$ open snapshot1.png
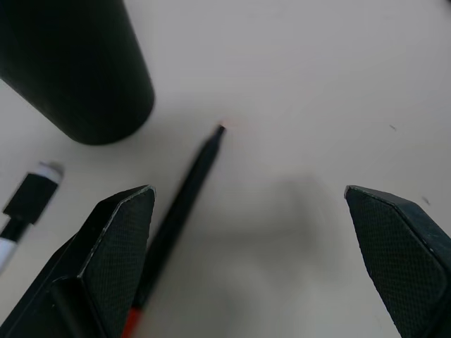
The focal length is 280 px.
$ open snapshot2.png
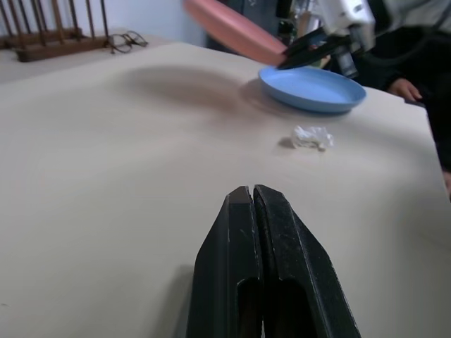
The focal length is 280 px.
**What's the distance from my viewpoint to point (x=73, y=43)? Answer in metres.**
0.57

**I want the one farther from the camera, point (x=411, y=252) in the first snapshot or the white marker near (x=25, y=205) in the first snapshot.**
white marker near (x=25, y=205) in the first snapshot

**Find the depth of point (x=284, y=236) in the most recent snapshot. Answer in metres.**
0.07

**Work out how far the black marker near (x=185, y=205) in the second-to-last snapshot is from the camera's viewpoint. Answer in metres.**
0.14

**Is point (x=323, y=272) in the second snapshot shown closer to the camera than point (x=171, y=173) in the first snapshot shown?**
Yes.

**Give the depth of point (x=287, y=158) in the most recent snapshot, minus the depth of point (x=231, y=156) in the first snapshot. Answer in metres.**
0.17

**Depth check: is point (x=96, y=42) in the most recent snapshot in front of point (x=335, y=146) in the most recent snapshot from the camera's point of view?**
No.

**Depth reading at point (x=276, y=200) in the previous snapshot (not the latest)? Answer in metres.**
0.14

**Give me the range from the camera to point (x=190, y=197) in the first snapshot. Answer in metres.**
0.14

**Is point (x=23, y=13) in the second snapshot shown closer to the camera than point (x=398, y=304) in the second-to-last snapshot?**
No.

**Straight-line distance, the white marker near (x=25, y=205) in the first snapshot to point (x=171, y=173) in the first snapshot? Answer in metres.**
0.08

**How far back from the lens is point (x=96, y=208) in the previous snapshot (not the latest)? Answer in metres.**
0.07

